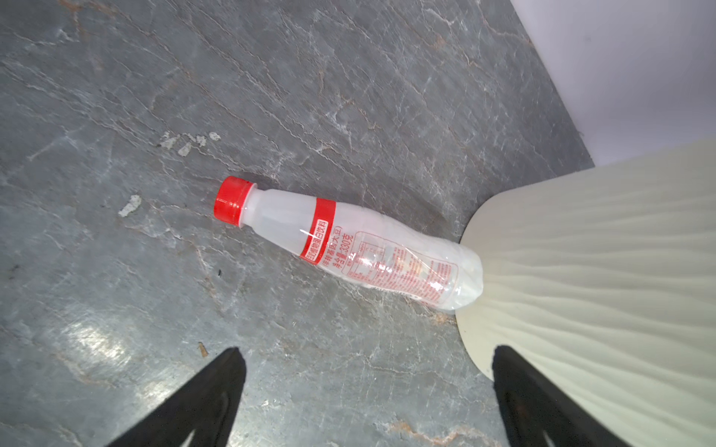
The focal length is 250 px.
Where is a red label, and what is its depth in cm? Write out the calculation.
Pixel: (324, 215)
Edges: (310, 262), (328, 200)
Apparent size = √((328 - 310)² + (262 - 200)²) = 65 px
Actual size ≈ 4.3 cm
Distance = focal length × actual size / apparent size = 250 × 4.3 / 65 = 16.5 cm
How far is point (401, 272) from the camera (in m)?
0.181
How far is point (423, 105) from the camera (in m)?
0.270
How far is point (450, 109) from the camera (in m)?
0.285
